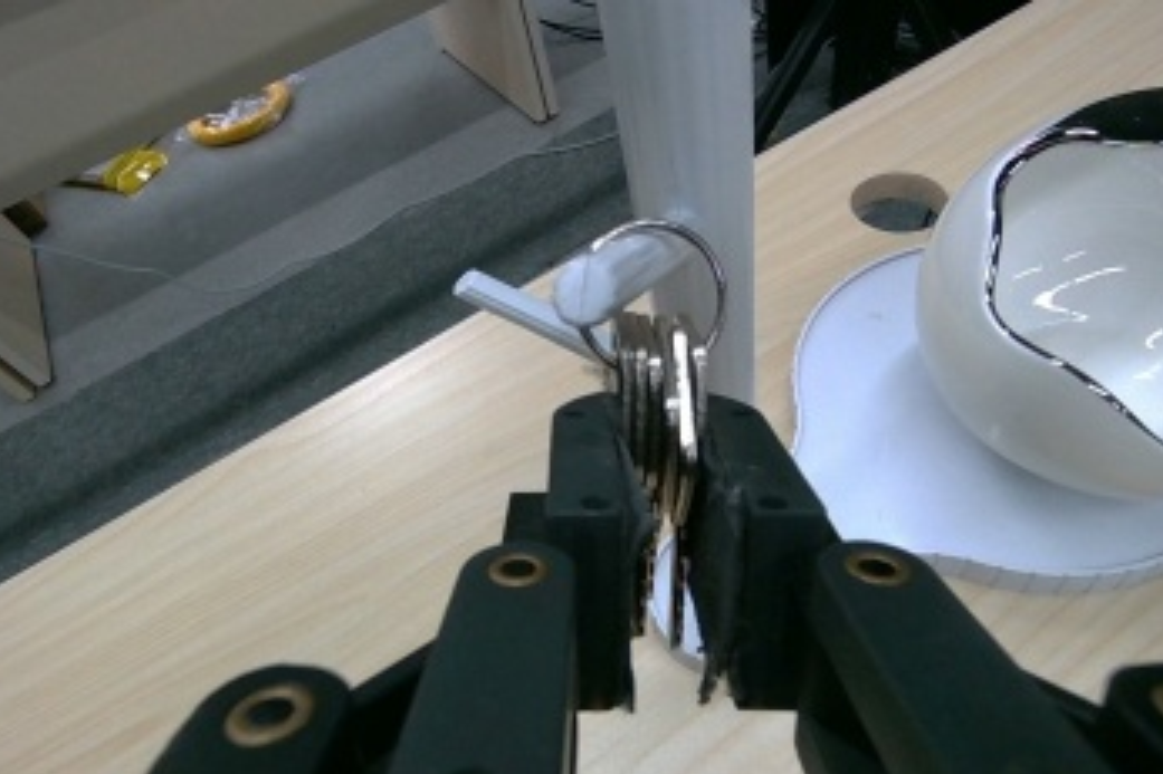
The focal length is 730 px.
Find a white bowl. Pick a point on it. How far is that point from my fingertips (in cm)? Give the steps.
Where the fingertips would meet: pixel (655, 450), depth ~ 11.4 cm
White bowl: pixel (1114, 269), depth ~ 26.9 cm
Ahead = object depth - fingertip depth = 26.9 - 11.4 = 15.5 cm
Right of the fingertips ~ 18.5 cm
Down from the fingertips ~ -5.7 cm
Distance = sqrt(ahead**2 + right**2 + down**2) = sqrt(15.5**2 + 18.5**2 + (-5.7)**2) = 24.8 cm
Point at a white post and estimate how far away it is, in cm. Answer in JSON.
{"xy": [675, 41], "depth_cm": 12.2}
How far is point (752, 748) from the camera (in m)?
0.243
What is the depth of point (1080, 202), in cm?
26.1
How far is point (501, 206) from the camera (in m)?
1.495
